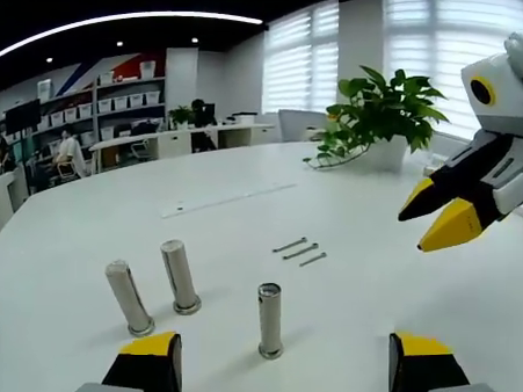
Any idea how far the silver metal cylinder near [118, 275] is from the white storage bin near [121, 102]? 514.8 cm
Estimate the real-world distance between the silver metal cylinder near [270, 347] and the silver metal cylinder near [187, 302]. 8.5 cm
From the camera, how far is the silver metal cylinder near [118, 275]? 14.5 cm
